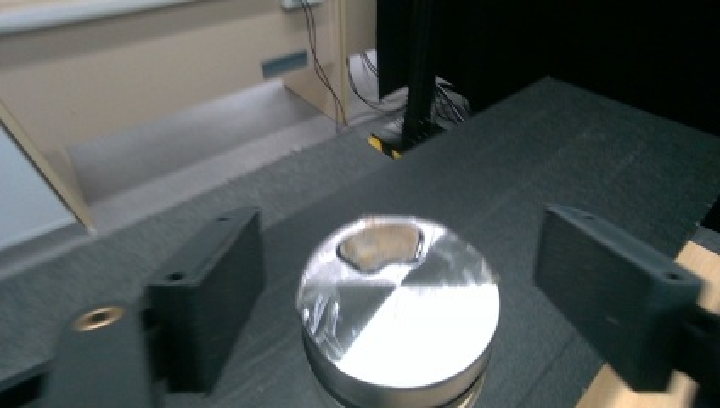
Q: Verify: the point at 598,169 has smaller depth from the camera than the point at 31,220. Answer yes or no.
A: Yes.
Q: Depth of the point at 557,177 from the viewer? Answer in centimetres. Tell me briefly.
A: Approximately 34.6 cm.
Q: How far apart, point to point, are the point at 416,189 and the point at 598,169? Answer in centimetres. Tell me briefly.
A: Somewhere around 18.4 cm.
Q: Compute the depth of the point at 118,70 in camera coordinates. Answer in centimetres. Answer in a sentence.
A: I'd estimate 124.7 cm.
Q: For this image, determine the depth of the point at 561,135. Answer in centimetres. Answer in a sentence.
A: It's roughly 39.7 cm from the lens.
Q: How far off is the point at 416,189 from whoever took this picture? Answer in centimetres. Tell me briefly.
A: About 33.1 cm.
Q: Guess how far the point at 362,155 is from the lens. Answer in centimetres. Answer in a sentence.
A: That's 183.4 cm.
